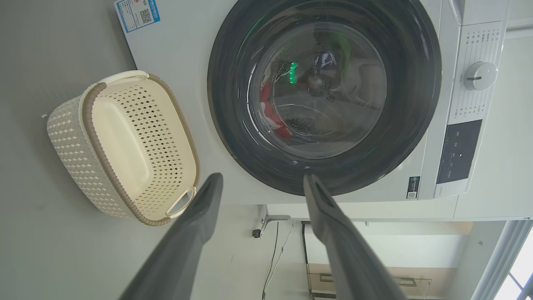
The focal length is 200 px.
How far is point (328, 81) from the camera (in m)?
0.443
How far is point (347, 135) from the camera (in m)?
0.449
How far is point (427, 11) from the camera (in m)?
0.328
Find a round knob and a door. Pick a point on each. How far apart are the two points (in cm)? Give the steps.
Round knob: pixel (481, 76), depth ≈ 36.3 cm
Door: pixel (399, 137), depth ≈ 39.9 cm
Difference in the image plane ≈ 18.6 cm
Depth difference = 39.9 - 36.3 = 3.6 cm
Straight-line distance = sqrt(difference in the image plane^2 + depth difference^2) = sqrt(18.6^2 + 3.6^2) = 18.9 cm
